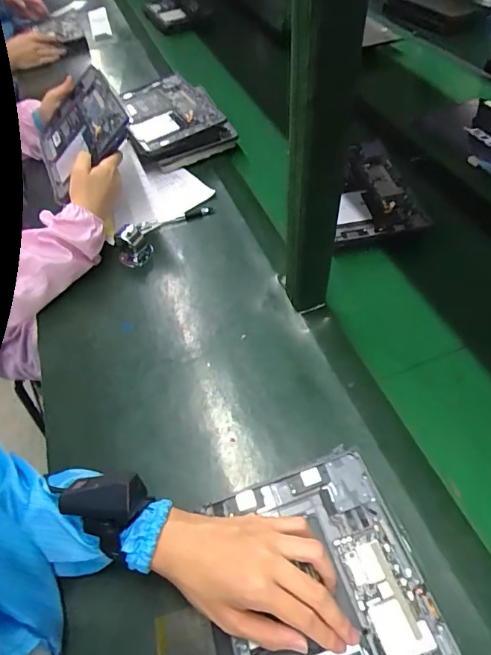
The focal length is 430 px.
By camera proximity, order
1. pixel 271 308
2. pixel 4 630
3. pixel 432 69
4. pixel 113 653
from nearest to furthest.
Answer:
pixel 4 630
pixel 113 653
pixel 271 308
pixel 432 69

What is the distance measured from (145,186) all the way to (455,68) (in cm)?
83.3

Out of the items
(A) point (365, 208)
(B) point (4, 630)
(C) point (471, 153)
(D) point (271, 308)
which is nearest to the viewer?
(B) point (4, 630)

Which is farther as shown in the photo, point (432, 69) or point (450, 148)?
point (432, 69)

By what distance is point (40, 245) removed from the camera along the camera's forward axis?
65.2cm

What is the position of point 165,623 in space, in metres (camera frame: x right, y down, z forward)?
(-0.073, 0.270, 0.397)

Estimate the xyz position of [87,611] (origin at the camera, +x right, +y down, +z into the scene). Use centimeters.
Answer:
(-15.3, 27.4, 42.0)

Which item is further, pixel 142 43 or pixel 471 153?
pixel 142 43

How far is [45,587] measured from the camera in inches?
15.29

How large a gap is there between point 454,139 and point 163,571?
0.895 m

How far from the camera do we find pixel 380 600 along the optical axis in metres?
0.362

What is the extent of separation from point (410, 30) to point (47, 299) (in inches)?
49.10

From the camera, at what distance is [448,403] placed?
50.8cm

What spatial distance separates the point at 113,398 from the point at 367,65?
43.85 inches

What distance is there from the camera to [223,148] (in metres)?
0.894

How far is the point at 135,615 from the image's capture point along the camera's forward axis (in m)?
0.408

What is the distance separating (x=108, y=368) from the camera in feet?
1.866

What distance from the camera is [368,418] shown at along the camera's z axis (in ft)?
1.621

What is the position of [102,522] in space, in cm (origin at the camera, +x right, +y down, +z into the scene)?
(-12.1, 16.6, 36.9)

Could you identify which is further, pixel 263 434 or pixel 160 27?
pixel 160 27

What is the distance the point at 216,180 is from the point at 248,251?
7.69 inches

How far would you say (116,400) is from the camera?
54.2 centimetres

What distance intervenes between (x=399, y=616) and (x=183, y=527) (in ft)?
0.624
